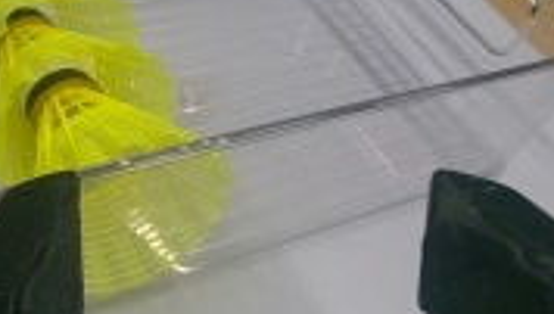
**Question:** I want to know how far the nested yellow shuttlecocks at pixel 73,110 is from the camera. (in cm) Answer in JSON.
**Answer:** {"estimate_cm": 19.7}

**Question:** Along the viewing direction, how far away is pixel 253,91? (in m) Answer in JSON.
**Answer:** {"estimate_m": 0.304}

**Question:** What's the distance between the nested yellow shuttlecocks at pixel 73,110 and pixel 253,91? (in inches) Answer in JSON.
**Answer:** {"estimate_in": 4.7}

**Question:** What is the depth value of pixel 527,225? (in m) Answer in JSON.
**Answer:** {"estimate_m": 0.083}

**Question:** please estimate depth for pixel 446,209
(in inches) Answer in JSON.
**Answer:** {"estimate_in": 3.6}

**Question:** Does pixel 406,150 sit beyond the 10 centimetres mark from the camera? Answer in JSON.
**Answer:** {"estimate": true}

